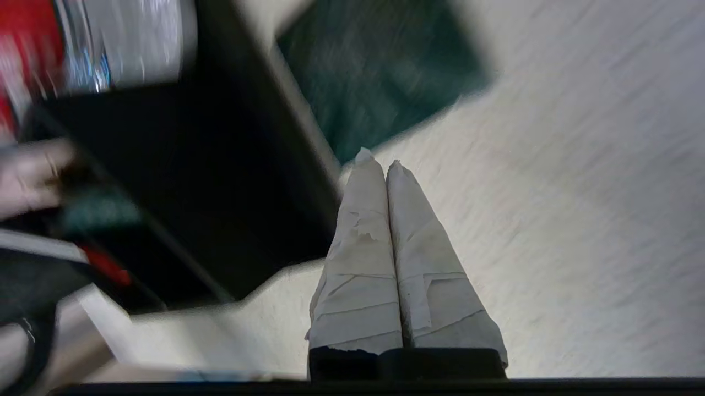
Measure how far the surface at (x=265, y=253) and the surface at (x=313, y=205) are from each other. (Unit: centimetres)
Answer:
3.8 cm
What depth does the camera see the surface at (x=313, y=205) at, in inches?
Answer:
8.0 in
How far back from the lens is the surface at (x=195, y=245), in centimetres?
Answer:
16.6 cm
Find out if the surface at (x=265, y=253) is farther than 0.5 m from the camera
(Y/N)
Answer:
N
